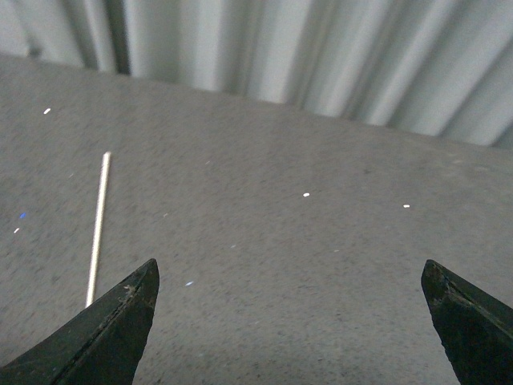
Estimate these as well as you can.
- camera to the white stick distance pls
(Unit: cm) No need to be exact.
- approx. 43 centimetres
